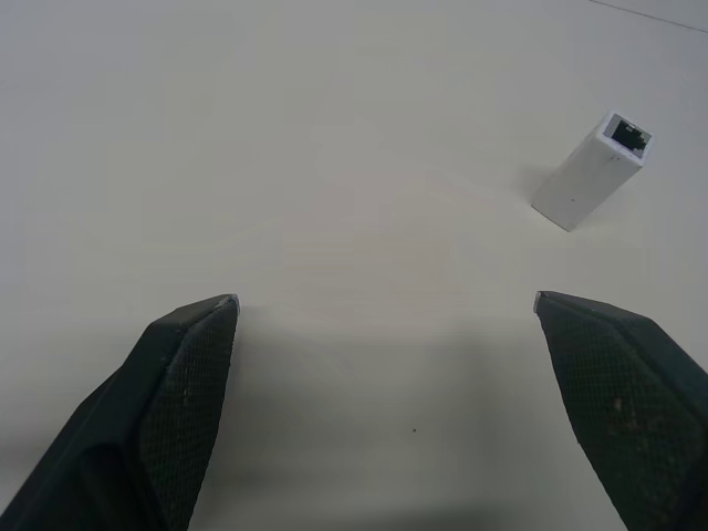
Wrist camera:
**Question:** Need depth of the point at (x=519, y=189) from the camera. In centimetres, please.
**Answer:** Approximately 16.2 cm.

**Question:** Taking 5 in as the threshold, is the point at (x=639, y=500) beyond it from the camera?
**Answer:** Nope.

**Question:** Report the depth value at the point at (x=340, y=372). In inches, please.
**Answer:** Approximately 4.3 in.

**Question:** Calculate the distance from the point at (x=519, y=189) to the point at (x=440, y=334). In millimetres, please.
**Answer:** Approximately 74 mm.

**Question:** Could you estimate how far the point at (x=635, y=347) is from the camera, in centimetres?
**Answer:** Approximately 6.8 cm.

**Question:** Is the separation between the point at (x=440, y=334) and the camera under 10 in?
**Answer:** Yep.

